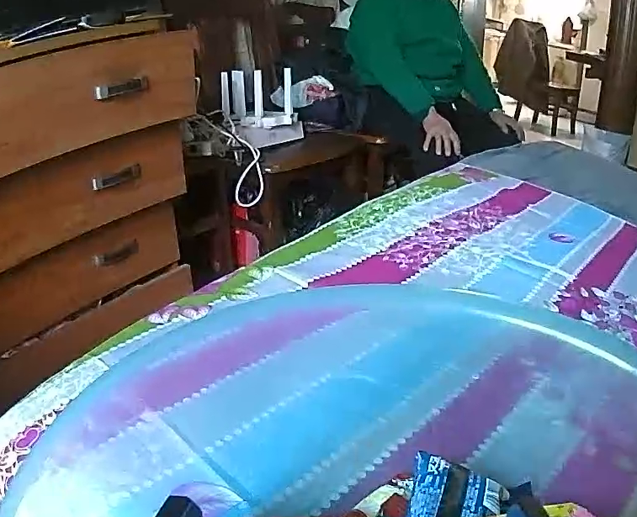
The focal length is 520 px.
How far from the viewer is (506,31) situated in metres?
3.817

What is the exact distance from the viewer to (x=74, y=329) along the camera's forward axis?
1.027 meters

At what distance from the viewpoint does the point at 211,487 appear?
0.302 metres

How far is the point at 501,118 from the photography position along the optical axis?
1.673 meters

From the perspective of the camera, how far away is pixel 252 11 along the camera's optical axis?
5.243 ft

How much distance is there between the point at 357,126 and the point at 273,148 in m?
0.342

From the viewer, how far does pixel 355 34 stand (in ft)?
5.167

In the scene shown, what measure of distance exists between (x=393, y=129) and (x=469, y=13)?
109.3cm

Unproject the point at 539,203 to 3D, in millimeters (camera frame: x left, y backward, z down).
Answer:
(-370, -824, -107)

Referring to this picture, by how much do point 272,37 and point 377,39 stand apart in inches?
14.03

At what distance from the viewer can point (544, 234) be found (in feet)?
2.288

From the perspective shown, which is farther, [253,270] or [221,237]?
[221,237]

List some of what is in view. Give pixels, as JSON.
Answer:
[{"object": "clear bluish plastic bowl", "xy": [278, 367]}]

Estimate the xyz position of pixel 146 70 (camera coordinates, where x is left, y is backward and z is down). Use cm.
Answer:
(31.9, -89.2, -36.5)

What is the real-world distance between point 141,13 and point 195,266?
29.57 inches

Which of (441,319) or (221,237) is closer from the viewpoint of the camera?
(441,319)

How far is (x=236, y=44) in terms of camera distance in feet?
5.203

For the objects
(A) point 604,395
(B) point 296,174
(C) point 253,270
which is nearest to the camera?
(A) point 604,395
